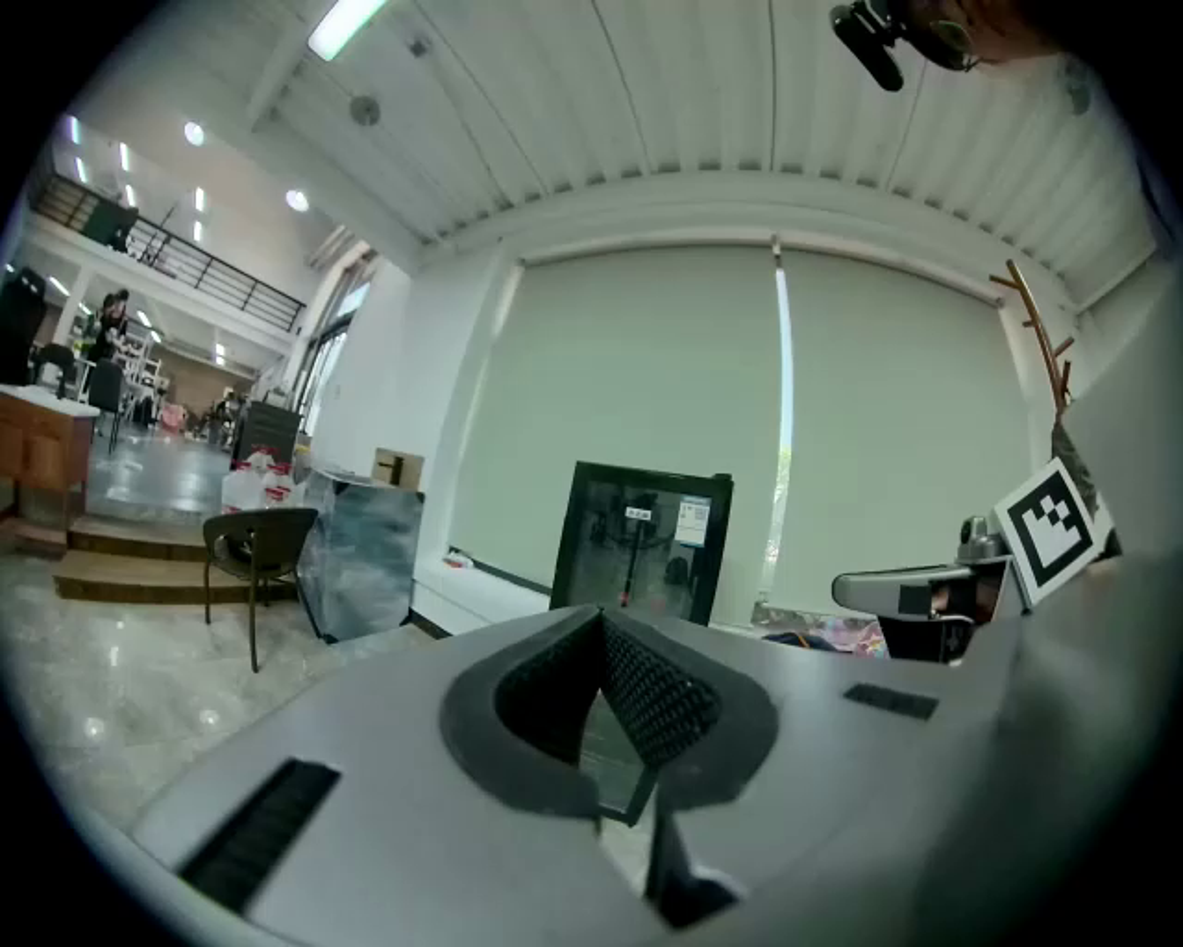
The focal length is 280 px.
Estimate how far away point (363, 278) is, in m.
3.512
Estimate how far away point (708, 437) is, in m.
1.221
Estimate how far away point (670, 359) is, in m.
1.337
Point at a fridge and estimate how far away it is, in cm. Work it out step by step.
Location: (644, 546)
Opposite edges: (563, 530), (721, 549)
Span in pixels = √((721 − 563)² + (549 − 530)²) = 159 px
Actual span ≈ 37.4 cm
Depth = focal length × actual span / span in pixels = 280 × 37.4 / 159 = 65.9 cm
